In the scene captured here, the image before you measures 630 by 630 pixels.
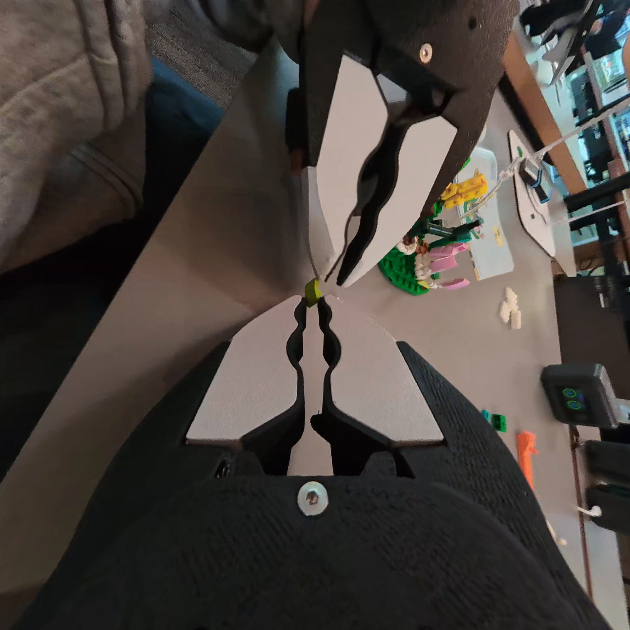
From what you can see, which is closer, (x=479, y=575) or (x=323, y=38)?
(x=479, y=575)

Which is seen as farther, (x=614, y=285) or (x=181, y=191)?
(x=614, y=285)

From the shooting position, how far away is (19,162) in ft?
0.305

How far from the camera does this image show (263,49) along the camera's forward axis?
18.7cm

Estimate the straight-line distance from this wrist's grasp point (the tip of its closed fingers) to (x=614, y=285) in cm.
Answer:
71.8

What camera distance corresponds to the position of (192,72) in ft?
2.960

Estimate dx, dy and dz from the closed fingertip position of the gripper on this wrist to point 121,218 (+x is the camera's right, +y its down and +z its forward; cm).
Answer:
(-14.5, -6.5, 5.5)

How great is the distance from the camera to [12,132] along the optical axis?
0.085m

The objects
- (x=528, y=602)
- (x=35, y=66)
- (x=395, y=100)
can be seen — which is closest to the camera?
(x=528, y=602)

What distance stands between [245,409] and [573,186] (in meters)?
0.966

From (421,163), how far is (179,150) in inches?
8.93

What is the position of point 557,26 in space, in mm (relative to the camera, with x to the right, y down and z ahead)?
(516, -612, 561)

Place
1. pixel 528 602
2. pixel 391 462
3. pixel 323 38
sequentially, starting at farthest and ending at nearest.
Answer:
pixel 323 38
pixel 391 462
pixel 528 602

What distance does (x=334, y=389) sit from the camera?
77 mm

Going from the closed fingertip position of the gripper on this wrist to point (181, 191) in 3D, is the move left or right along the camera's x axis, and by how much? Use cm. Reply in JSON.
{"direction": "left", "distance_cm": 6.8}

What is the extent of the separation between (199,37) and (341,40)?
129.2cm

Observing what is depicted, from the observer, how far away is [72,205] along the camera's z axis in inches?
6.59

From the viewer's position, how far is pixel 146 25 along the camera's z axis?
0.121 meters

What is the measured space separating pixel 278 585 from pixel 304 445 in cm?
11.3

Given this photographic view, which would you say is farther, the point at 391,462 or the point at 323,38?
the point at 323,38

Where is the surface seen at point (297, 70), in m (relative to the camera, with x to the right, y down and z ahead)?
(-0.014, -0.186, 0.201)

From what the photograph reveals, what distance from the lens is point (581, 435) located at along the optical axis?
0.426m

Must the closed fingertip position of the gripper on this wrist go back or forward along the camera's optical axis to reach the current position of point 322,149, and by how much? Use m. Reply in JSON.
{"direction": "back", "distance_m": 0.031}

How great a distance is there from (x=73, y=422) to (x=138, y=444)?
0.059m

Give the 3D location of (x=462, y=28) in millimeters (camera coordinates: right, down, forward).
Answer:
(61, -118, 108)

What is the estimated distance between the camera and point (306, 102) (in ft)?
0.348

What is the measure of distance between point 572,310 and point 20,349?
31.93 inches
